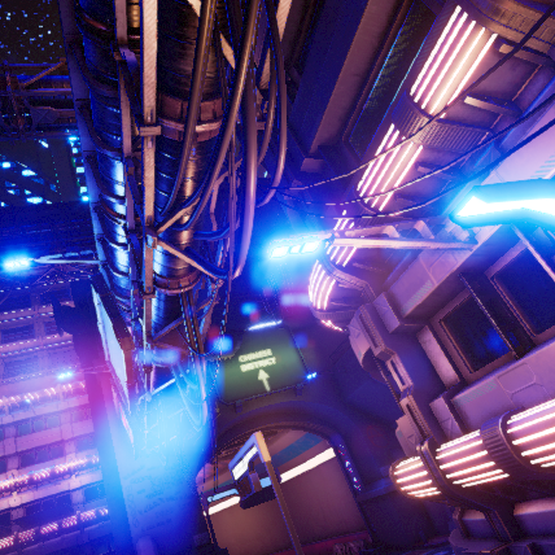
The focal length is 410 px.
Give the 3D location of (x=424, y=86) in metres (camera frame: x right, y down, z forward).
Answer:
(2.04, -2.66, 6.47)

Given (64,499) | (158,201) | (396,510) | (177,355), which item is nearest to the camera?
(158,201)

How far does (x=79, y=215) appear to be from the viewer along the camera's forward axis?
52937 millimetres

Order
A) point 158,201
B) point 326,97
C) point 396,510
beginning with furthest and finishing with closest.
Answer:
point 396,510
point 326,97
point 158,201

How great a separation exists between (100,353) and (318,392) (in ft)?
55.6

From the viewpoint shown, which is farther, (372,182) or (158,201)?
(158,201)

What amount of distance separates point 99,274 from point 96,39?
7.31 meters

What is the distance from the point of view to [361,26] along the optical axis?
8.41 m

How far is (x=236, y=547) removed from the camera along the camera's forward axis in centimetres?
4679

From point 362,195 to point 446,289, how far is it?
7.41 feet

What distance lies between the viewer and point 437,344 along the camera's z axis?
26.7 feet

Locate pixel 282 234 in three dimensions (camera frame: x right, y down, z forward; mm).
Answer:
(136, -1924, 19746)

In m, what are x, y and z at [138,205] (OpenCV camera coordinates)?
(-3.10, -1.56, 9.14)

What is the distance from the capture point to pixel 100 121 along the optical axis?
984 centimetres

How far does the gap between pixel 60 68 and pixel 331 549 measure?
138 feet

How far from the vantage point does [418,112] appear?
656cm

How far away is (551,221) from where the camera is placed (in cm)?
372

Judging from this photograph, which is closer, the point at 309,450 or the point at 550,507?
the point at 550,507

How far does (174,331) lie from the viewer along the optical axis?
43.9ft

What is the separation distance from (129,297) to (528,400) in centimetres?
1282

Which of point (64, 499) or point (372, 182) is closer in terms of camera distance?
point (372, 182)

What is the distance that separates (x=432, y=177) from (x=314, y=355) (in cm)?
2828

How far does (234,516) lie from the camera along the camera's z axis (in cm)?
4802
